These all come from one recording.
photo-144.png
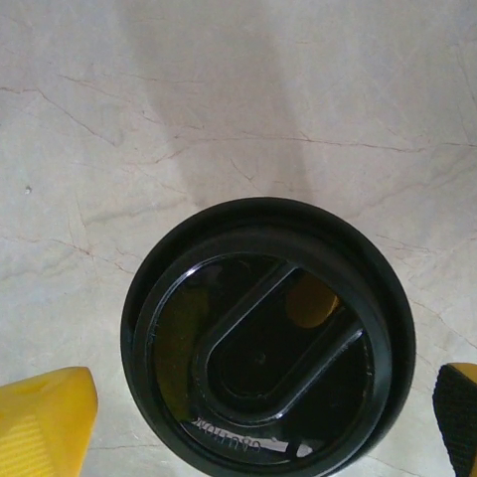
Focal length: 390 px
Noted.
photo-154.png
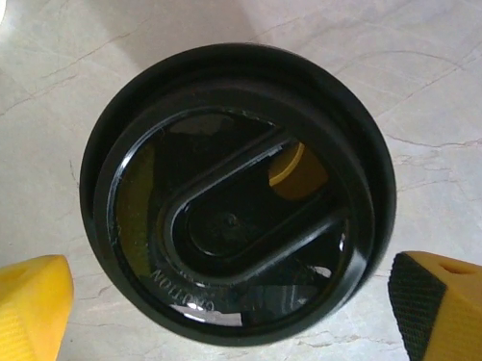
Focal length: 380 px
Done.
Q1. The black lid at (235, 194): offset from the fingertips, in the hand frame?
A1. Right by 0.1 cm, up by 1.7 cm, forward by 0.9 cm

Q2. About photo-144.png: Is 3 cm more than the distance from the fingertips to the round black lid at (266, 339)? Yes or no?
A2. Yes

